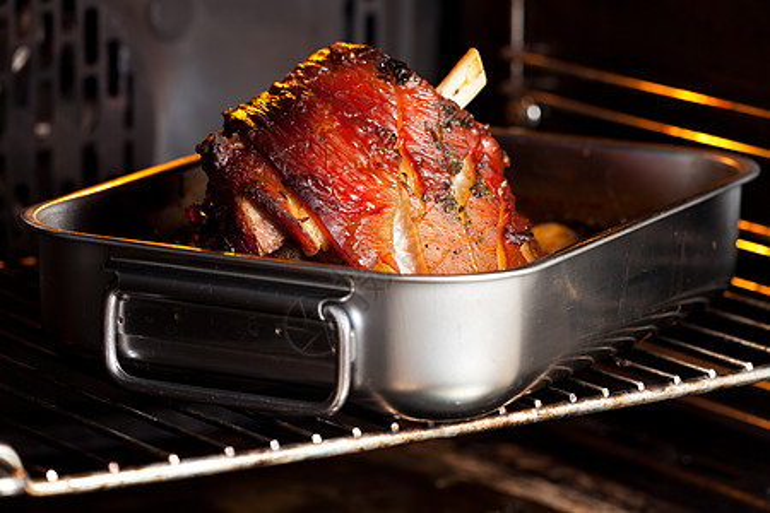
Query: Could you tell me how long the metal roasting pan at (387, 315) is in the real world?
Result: 35.4 centimeters
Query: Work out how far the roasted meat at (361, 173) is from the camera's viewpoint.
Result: 96.4 centimeters
